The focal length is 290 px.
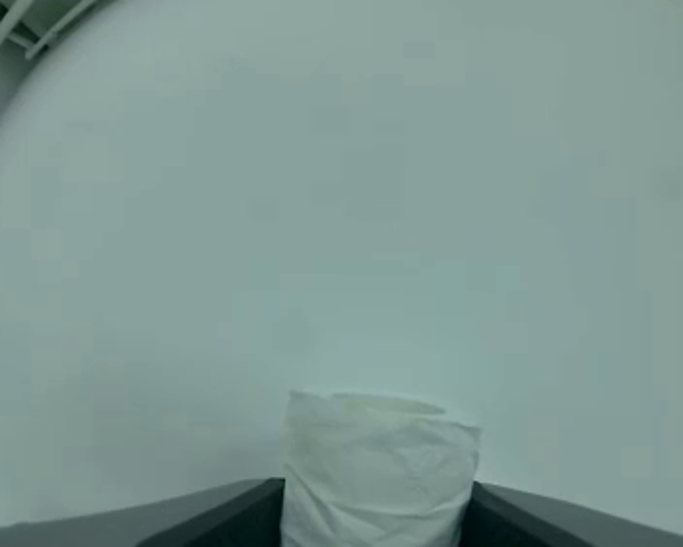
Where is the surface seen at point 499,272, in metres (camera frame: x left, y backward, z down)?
(-0.086, -0.149, -0.003)

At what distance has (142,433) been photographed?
0.558 feet

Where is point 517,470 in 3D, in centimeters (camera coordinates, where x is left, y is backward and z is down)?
(-8.7, -10.7, 9.4)

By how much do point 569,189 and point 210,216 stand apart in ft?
0.809

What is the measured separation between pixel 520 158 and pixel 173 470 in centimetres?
30.9

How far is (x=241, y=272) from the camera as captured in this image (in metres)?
0.192

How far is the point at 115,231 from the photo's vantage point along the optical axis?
9.86 inches

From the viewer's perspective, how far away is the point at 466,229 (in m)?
0.164

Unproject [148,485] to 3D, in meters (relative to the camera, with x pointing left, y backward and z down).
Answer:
(0.143, -0.154, 0.139)

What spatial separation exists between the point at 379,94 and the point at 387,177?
0.289 ft

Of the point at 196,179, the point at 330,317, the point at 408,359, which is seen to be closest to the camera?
the point at 408,359

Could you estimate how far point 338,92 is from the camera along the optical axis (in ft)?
0.778

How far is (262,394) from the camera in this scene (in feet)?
0.515

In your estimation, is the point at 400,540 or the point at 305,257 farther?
the point at 305,257

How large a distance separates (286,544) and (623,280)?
21.1 cm

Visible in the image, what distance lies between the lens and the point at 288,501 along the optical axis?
2.73 inches

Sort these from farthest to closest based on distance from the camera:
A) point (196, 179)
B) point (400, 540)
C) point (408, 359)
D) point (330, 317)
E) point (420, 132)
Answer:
point (196, 179) > point (420, 132) > point (330, 317) > point (408, 359) > point (400, 540)

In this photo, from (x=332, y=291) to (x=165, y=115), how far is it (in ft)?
0.977

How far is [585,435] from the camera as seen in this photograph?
104mm

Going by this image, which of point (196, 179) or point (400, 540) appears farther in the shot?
point (196, 179)

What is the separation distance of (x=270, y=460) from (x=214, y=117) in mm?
294

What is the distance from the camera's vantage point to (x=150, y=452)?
163 millimetres

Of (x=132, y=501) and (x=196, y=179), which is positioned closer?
(x=132, y=501)
